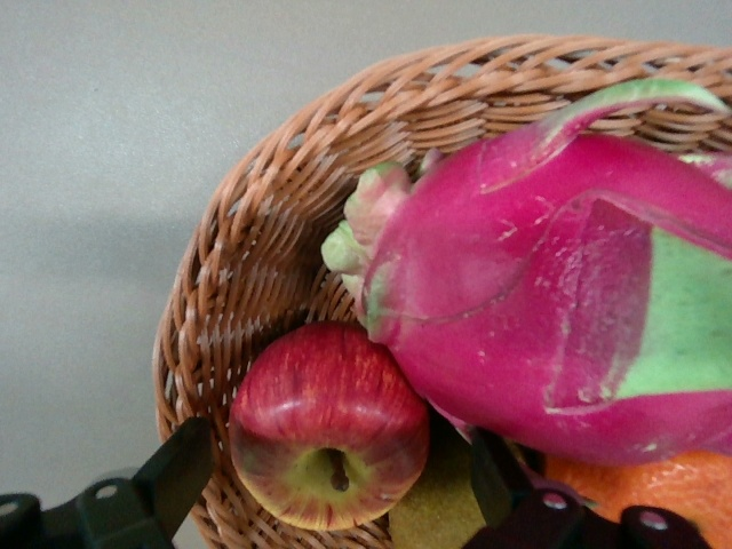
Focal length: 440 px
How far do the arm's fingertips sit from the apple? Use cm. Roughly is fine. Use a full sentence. Measured from the fingertips, the apple is 3 cm away.
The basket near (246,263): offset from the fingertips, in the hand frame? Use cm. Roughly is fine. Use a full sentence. The fingertips will meet the basket after a gripper-frame move of 4 cm left, 7 cm up and 1 cm forward.
